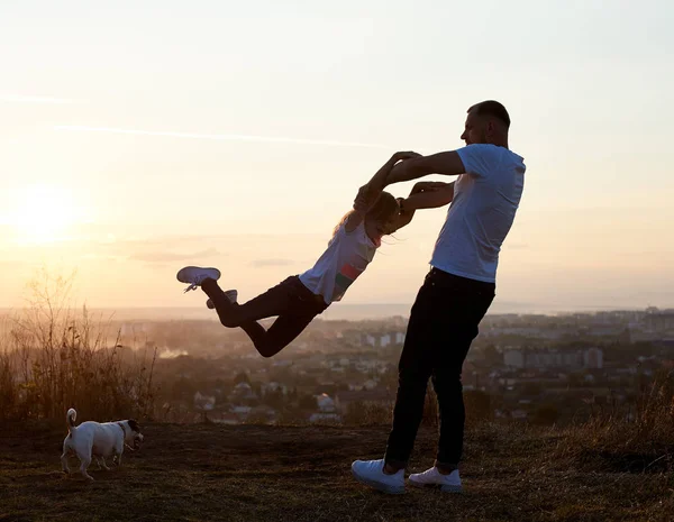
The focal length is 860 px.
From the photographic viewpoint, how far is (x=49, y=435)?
25.6 feet

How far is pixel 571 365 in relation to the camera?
2020 cm

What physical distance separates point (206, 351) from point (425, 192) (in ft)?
62.2

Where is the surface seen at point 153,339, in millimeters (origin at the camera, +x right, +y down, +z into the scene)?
(-2395, 1025, 11180)

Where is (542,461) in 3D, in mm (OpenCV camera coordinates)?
(1463, 1435, 6117)

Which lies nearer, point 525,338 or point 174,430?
point 174,430

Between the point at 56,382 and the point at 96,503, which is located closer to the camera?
the point at 96,503

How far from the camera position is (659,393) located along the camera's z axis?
671cm

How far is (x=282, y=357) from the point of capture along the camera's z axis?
30.7 meters

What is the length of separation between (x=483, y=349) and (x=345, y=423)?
19723 millimetres

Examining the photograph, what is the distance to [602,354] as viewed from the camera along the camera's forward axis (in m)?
19.4

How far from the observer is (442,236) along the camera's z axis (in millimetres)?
4809

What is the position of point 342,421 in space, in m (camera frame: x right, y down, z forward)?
(0.06, 1.80, 9.63)

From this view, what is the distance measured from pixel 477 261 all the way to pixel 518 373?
15.8 metres

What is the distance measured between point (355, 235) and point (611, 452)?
2.38m

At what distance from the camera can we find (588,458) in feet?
19.6

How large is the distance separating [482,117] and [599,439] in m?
2.76

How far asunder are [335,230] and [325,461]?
72.4 inches

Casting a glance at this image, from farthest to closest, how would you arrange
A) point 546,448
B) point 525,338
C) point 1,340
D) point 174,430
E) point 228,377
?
point 525,338 → point 228,377 → point 1,340 → point 174,430 → point 546,448

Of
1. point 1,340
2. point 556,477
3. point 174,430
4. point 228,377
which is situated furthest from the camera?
point 228,377

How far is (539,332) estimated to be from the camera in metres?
40.5

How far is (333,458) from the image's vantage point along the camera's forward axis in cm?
665

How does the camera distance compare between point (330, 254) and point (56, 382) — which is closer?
point (330, 254)
